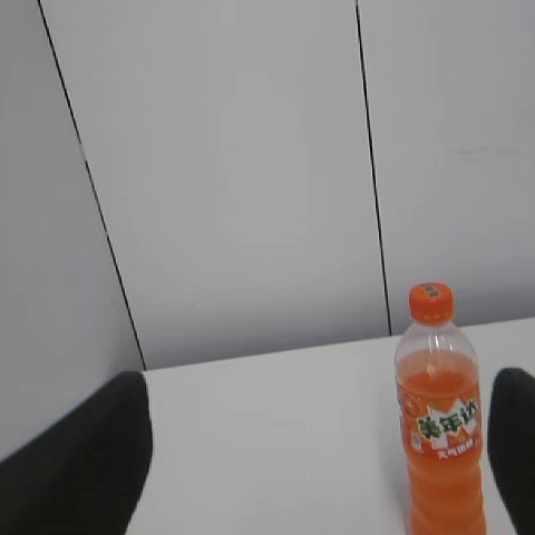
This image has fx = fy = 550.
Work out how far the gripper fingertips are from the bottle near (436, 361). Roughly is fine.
11 inches
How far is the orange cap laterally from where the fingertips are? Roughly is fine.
right 3 inches
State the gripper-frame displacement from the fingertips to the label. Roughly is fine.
right 4 inches, down 7 inches, forward 9 inches
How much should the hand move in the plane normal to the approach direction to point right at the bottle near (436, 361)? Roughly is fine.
right 3 inches, down 5 inches
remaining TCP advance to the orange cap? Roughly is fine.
9 inches
